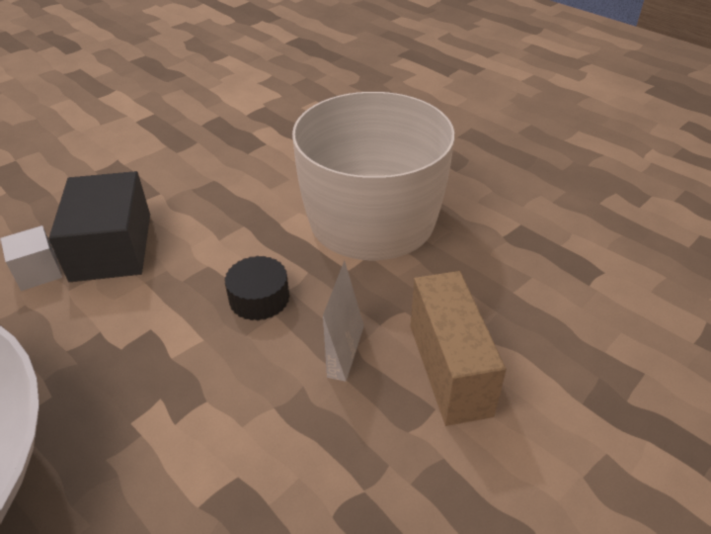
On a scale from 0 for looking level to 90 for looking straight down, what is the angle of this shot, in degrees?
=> 43
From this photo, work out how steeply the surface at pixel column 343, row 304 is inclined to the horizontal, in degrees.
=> 78
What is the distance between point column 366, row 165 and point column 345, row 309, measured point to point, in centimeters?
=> 16.4
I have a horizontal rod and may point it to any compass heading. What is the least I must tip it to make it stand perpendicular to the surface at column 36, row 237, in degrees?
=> 90
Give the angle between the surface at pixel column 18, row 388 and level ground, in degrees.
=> 59
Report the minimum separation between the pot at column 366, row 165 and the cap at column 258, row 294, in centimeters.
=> 4.0
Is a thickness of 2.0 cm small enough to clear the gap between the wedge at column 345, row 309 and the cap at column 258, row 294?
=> Yes
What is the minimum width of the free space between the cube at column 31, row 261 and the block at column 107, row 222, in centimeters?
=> 0.5
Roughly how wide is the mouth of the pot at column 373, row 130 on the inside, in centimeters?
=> 10.0
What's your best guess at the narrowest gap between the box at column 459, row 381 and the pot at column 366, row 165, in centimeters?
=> 5.5
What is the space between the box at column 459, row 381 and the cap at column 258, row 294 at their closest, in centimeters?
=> 7.7
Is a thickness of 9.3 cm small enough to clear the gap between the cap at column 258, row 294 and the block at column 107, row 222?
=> No
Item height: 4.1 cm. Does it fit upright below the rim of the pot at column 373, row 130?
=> Yes
